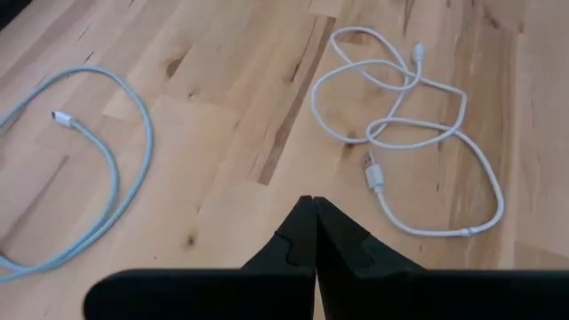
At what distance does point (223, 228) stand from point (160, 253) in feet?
0.160

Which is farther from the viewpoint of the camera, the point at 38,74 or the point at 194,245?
the point at 38,74

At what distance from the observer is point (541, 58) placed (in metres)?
0.262

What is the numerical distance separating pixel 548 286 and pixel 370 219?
0.180 metres

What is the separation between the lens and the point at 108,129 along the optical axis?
0.852 feet

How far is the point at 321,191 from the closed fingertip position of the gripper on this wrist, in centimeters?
11.4

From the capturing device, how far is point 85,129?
25.9cm

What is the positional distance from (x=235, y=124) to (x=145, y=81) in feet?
0.356

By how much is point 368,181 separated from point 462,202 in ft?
0.228

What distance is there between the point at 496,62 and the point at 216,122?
0.859 ft

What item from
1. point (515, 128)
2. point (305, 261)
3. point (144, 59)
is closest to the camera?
point (305, 261)

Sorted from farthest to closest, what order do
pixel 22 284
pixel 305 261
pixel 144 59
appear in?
pixel 144 59
pixel 22 284
pixel 305 261

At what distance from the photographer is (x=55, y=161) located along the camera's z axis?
249mm

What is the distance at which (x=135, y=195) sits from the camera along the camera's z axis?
0.757 ft

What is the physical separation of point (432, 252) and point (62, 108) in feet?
1.131

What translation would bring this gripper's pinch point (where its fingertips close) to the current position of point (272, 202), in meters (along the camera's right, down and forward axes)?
(-0.021, 0.011, 0.111)

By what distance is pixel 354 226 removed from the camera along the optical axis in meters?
0.080

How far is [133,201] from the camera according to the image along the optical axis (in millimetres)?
229

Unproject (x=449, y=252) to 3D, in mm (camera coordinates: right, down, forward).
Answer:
(112, 62, 197)

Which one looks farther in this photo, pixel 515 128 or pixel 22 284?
pixel 515 128

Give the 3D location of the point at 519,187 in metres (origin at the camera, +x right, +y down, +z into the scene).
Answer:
(0.174, 0.018, 0.213)

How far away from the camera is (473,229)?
0.201m

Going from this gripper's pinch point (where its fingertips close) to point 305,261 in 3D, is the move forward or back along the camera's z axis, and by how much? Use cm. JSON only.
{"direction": "back", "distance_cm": 4.9}

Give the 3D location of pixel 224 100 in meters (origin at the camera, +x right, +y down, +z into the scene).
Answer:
(-0.057, -0.058, 0.265)

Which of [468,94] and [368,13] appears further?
[368,13]

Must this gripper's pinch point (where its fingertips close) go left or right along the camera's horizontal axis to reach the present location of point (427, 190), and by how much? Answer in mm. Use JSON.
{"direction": "right", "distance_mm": 96}

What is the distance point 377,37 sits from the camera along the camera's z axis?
0.935 feet
